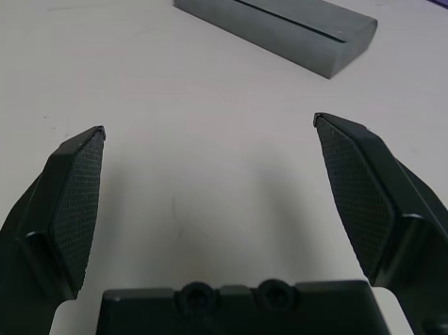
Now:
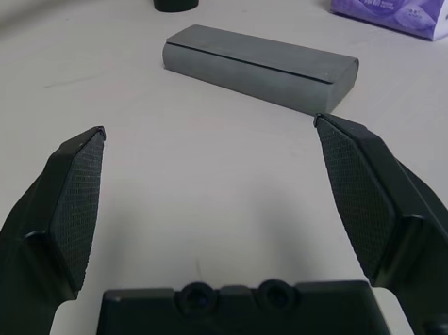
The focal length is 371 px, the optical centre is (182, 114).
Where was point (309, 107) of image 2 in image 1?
[316, 65]
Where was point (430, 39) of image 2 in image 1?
out of view
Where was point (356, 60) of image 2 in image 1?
[375, 21]
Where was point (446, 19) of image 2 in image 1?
out of view
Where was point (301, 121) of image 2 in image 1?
[305, 80]
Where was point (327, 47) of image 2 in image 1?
[348, 6]
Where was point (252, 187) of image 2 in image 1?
[241, 136]
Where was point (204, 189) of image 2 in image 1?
[192, 132]
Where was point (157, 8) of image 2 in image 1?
out of view
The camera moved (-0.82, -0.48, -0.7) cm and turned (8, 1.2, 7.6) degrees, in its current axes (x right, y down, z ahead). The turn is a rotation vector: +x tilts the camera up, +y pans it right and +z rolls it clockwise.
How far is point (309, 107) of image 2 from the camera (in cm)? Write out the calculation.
Match in image 1: (316, 65)
Lens distortion: small
Corrected for the turn = (316, 65) rotated by (-8, -1.2, -7.6) degrees = (302, 101)
Shift in x = 302 - 309 = -7 px, too small to triangulate
Depth ≈ 26.6 cm
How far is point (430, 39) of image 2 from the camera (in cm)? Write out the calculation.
Match in image 1: out of view, so can't triangulate
Depth ≈ 35.3 cm
